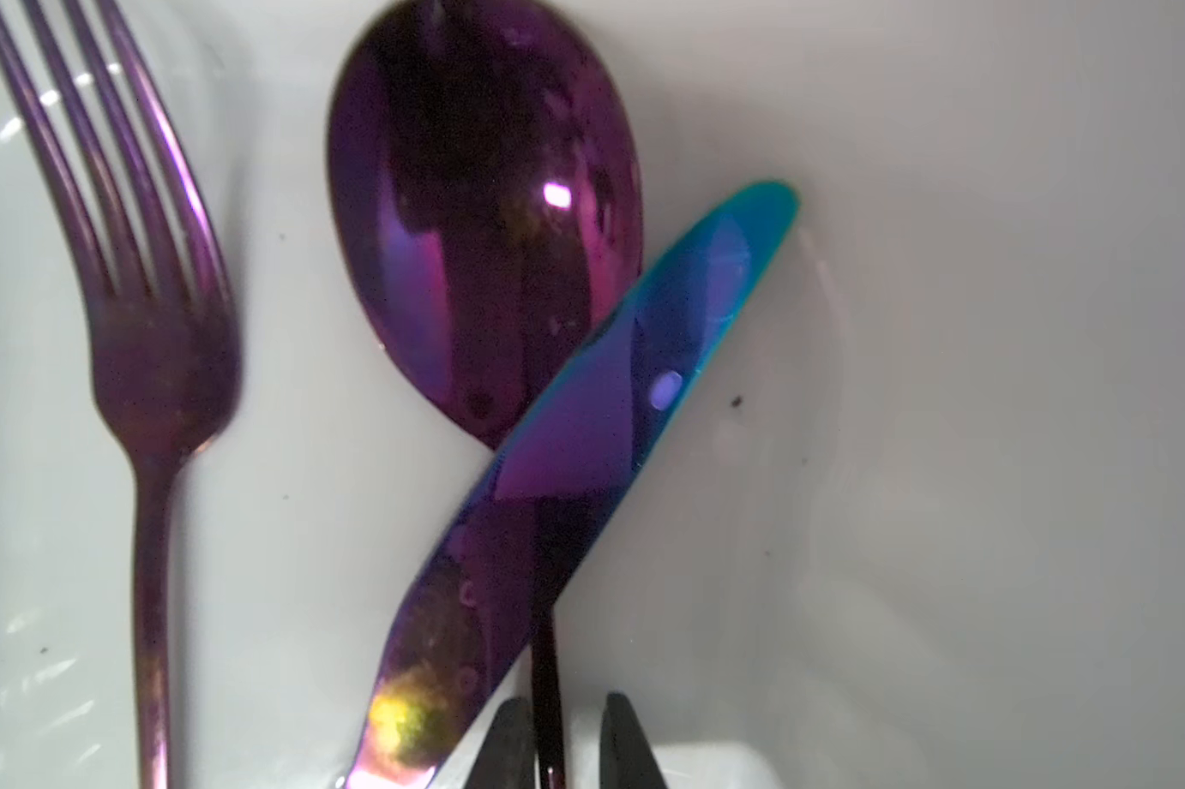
true width of the spoon seen at (482, 165) - 1.7 in
depth reading for the knife - 3.4 in
lens-to-spoon seen at (482, 165) distance - 2.8 in
the fork depth - 3.3 in
